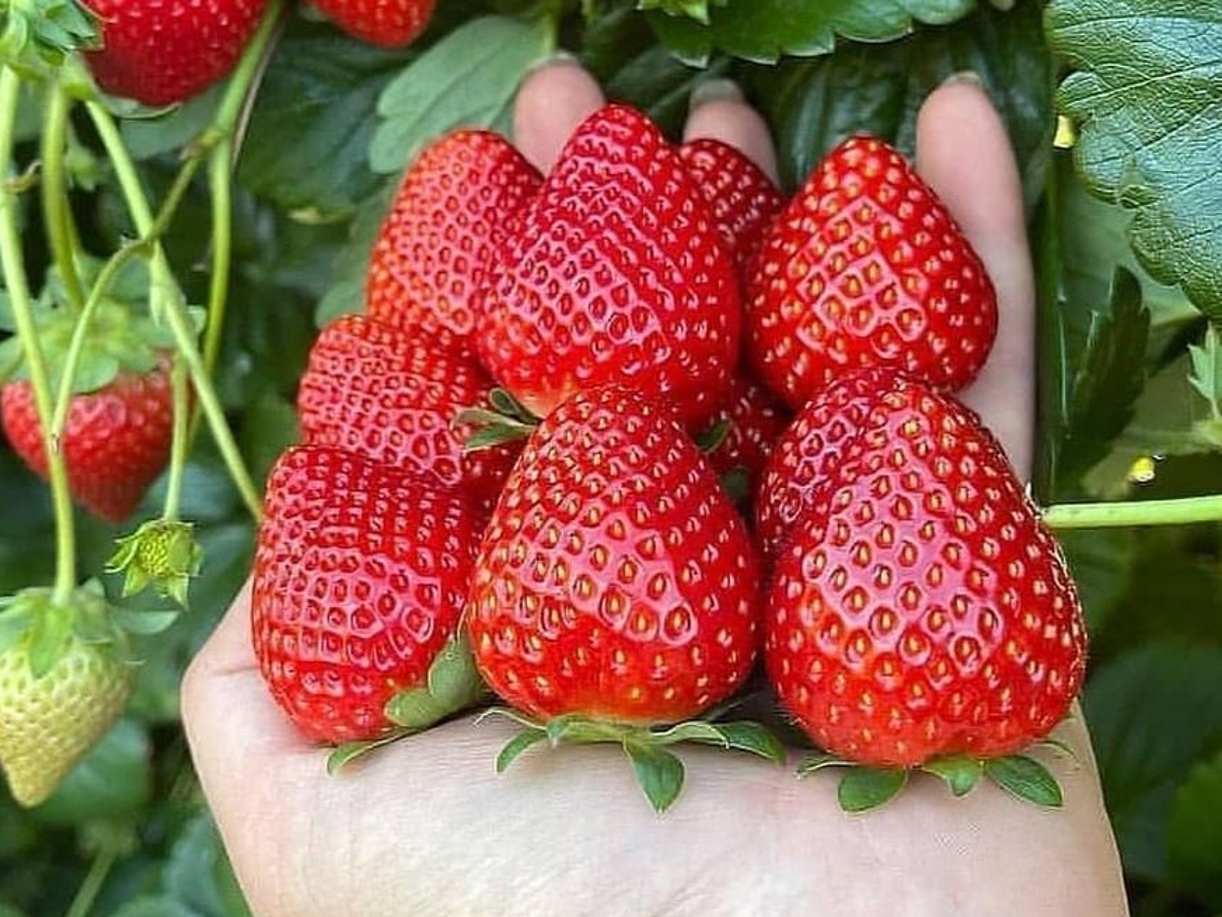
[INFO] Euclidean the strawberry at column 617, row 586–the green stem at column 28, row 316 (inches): 4
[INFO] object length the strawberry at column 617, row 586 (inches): 2
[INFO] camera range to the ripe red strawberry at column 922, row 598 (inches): 11
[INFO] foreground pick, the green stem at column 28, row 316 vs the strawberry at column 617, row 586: strawberry
